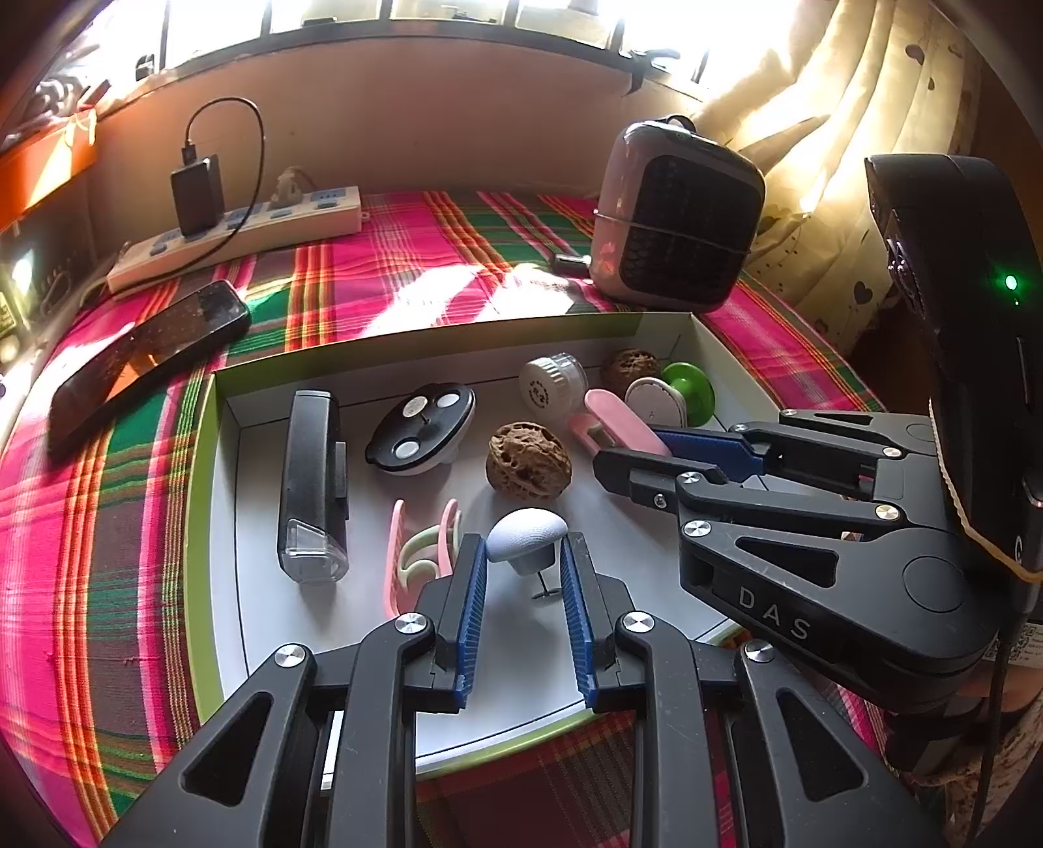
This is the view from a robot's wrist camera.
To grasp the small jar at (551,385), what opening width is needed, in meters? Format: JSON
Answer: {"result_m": 0.029}
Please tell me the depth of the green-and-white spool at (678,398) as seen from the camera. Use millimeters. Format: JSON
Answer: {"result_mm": 158}
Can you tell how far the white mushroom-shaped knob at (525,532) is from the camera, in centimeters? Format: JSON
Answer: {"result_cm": 11.6}
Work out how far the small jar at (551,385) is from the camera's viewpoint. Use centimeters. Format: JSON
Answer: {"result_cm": 16.3}
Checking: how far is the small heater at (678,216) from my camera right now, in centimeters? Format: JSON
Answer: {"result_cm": 21.1}
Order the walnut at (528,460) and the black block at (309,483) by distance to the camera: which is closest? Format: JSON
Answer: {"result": "black block"}
